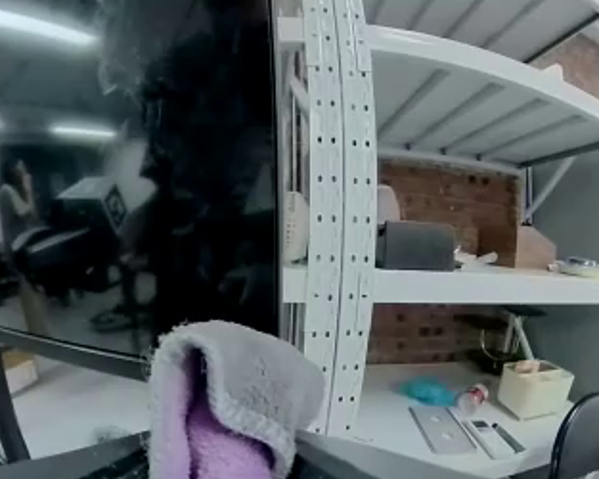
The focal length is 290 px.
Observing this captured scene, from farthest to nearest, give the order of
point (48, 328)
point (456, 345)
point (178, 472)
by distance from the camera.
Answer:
point (456, 345), point (48, 328), point (178, 472)

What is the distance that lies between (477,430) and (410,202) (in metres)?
0.79

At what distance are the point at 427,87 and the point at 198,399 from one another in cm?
72.6

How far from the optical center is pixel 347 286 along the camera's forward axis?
44.3 centimetres

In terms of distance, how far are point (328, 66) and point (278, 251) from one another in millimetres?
439

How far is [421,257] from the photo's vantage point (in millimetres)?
489

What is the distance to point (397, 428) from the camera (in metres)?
0.64

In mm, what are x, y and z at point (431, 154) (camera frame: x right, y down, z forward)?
(490, -317, 1067)

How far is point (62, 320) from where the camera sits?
0.14 meters

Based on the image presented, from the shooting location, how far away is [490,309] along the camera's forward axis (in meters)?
1.16

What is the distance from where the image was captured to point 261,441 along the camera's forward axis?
2.93 inches

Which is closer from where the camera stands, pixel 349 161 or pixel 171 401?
pixel 171 401

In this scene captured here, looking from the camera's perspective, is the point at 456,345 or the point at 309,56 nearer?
the point at 309,56

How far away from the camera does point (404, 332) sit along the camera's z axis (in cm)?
110.9

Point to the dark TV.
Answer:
(184, 81)

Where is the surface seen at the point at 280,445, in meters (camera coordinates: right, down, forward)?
(-0.003, 0.063, 0.076)

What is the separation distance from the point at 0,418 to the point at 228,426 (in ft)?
2.11

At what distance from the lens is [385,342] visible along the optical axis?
1.10m

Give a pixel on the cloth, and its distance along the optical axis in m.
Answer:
[226,453], 0.067 m
